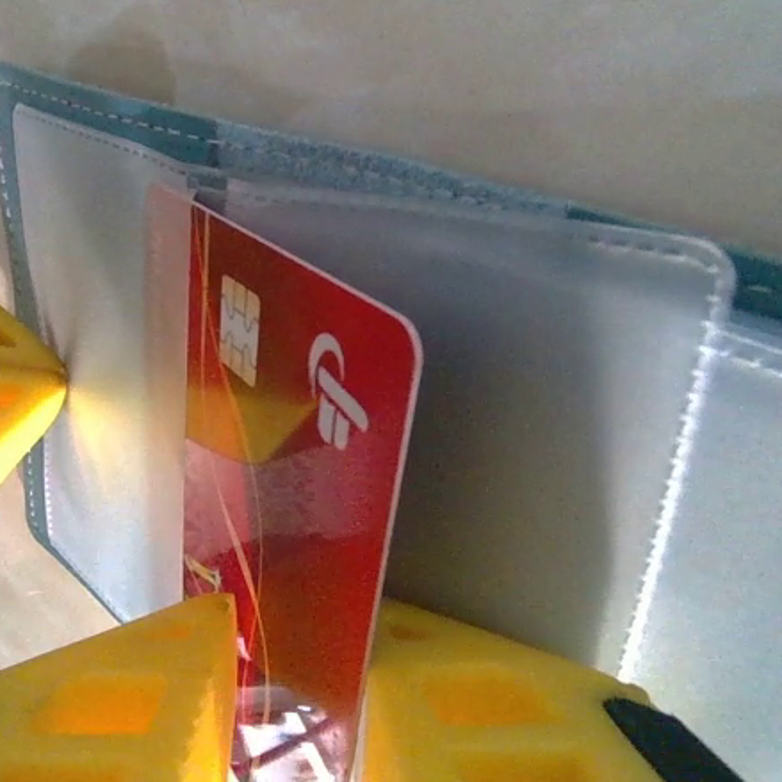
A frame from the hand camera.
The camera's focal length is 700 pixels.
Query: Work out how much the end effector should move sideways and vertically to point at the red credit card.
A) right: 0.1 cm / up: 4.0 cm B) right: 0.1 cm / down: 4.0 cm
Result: A
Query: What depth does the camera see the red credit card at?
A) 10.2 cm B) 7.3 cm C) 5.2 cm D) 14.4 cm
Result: B
